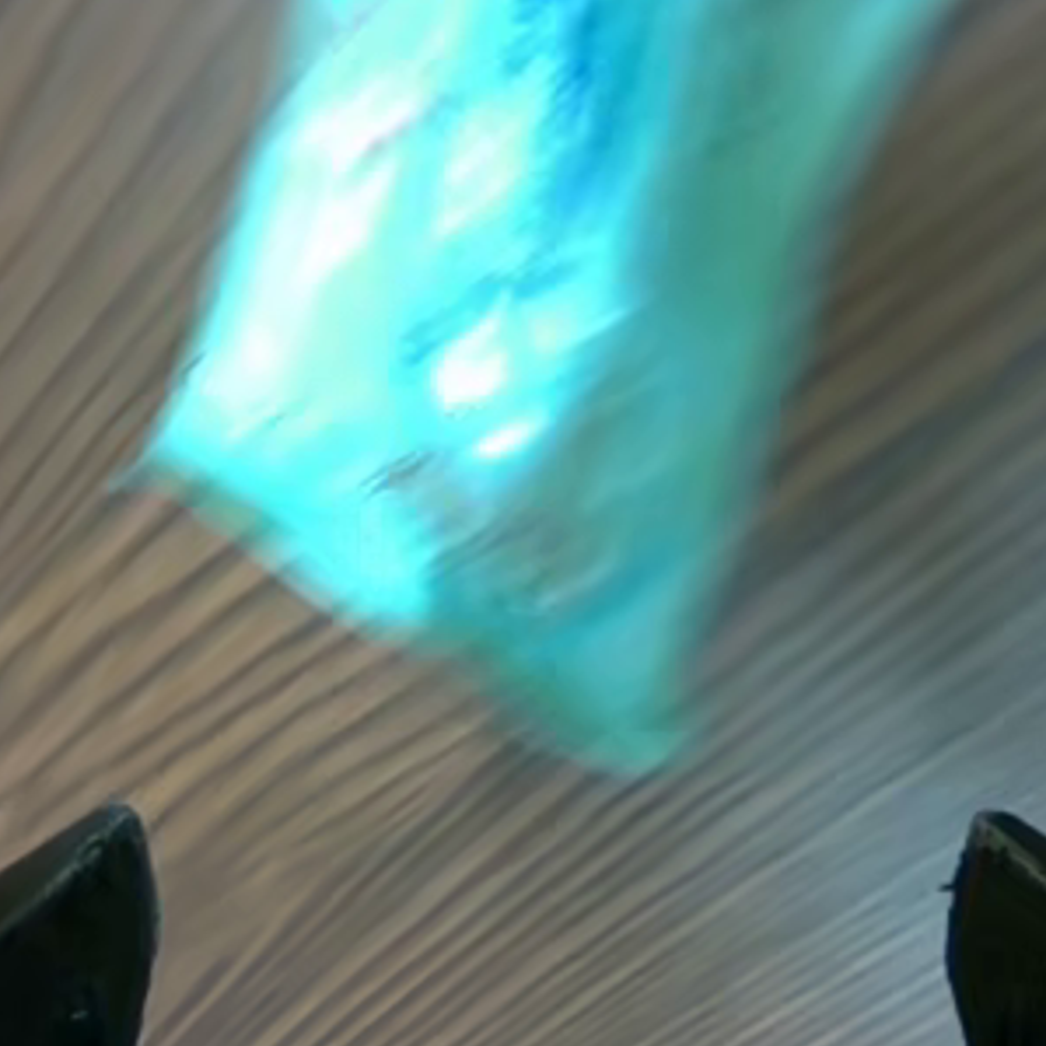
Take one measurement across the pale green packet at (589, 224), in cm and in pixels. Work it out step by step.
Physical span ≈ 7.8 cm
Opposite edges: (278, 105), (807, 307)
Span in pixels = √((807 - 278)² + (307 - 105)²) = 566 px
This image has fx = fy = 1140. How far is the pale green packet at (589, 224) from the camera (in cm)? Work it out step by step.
Distance = focal length × physical span / span in pixels = 1140 × 7.8 / 566 = 15.7 cm
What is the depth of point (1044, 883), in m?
0.08
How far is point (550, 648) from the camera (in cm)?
17.5
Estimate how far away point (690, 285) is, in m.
0.15
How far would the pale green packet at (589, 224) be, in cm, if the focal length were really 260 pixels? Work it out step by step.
Distance = focal length × physical span / span in pixels = 260 × 7.8 / 566 = 3.6 cm
